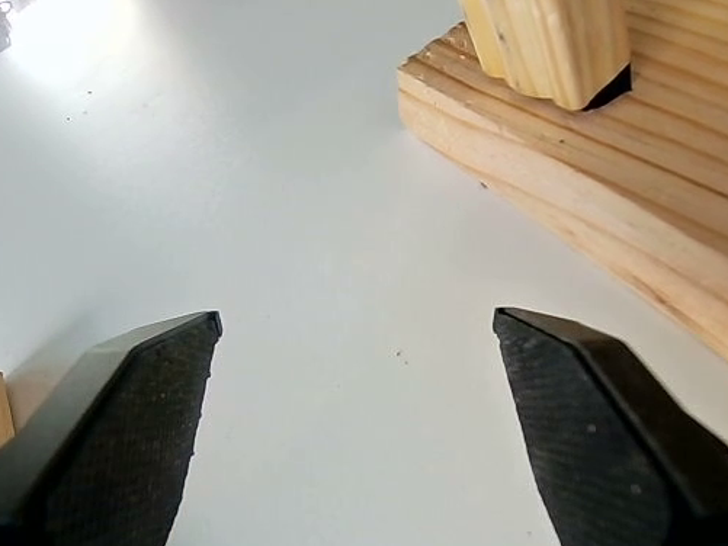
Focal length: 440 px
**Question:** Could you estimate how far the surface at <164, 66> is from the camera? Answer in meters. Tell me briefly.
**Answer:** Measured from the camera, the surface at <164, 66> is 0.276 meters away.

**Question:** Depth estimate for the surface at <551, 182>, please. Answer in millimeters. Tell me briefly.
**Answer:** The surface at <551, 182> lies at roughly 119 millimeters from the camera.

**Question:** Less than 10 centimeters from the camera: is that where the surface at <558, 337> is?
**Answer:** Yep.

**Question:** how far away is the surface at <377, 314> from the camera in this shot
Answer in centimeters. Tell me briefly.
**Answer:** From where the picture was taken, the surface at <377, 314> is about 13.1 centimeters away.

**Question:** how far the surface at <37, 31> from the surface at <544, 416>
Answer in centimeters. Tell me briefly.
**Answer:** Taking depth into account, the surface at <37, 31> and the surface at <544, 416> are 53.2 centimeters apart.

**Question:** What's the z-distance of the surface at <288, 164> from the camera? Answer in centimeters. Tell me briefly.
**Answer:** The z-distance from the camera to the surface at <288, 164> is 18.5 centimeters.

